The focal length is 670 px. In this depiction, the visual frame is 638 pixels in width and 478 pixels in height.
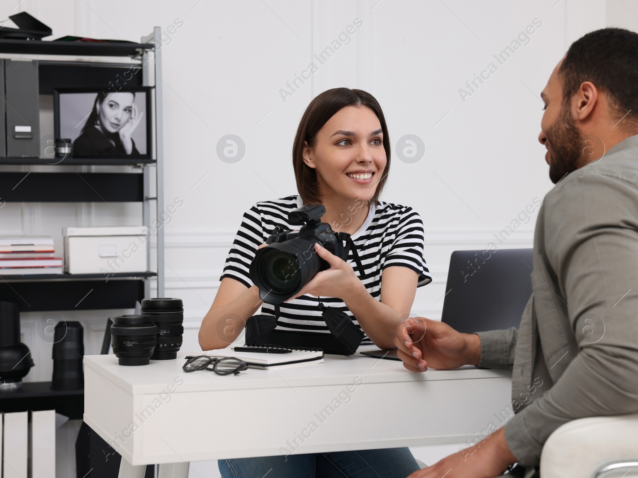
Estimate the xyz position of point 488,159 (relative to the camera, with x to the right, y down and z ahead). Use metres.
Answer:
(0.83, -0.39, 3.29)

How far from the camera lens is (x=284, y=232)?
117cm

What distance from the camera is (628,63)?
38.3 inches

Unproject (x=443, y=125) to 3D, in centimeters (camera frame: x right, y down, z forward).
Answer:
(60, -55, 322)

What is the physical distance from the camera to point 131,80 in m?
2.78

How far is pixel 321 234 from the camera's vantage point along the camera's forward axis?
3.94 ft

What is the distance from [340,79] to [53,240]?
1.44 meters

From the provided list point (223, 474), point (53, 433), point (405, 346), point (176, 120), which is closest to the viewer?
point (405, 346)

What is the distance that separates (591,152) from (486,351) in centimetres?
39

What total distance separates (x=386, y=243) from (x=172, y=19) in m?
1.73

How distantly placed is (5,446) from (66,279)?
24.8 inches

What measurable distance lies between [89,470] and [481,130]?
7.57ft

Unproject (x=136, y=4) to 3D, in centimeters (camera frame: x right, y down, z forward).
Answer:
(-77, -99, 283)

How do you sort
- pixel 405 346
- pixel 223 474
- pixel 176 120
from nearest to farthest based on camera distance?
1. pixel 405 346
2. pixel 223 474
3. pixel 176 120

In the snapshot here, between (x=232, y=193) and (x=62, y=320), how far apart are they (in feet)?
2.89

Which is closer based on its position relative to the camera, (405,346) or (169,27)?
(405,346)

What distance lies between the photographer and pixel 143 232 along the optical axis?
2.58 m

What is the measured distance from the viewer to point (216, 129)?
2.93m

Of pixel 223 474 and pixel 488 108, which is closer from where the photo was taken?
pixel 223 474

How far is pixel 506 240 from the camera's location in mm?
3300

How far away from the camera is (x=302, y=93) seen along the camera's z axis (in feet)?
9.95

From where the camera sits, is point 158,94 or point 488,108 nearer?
point 158,94

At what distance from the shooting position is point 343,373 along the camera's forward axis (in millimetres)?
1094
